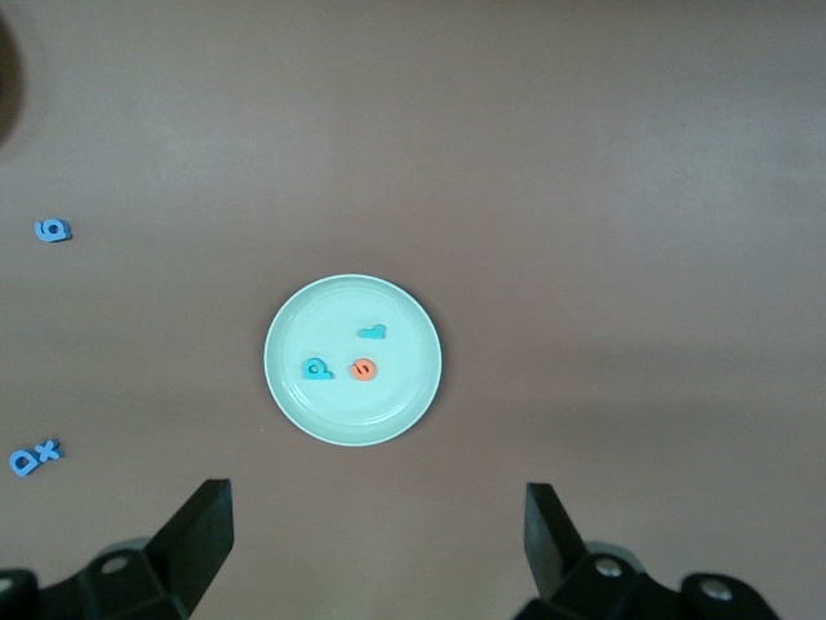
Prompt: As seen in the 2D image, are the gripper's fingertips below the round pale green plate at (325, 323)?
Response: yes

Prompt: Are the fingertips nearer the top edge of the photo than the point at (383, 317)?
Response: no

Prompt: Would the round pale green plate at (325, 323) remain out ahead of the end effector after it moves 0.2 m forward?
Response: yes

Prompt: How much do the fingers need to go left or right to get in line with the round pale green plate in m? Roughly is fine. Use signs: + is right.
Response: -0.09

